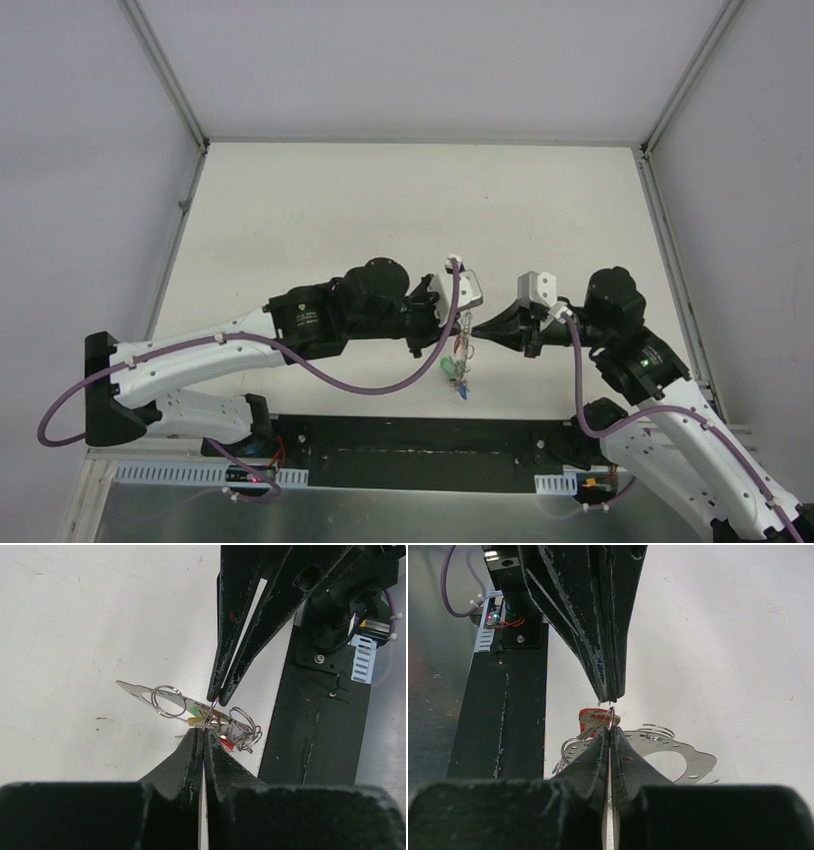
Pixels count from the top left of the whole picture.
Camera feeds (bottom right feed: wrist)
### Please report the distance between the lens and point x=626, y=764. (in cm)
~9.1 cm.

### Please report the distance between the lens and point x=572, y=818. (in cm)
~3.8 cm.

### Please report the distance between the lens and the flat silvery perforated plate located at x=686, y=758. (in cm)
~38.2 cm.

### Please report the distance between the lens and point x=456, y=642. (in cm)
~48.8 cm.

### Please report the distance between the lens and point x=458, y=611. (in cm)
~53.1 cm.

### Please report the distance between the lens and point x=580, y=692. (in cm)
~44.1 cm.

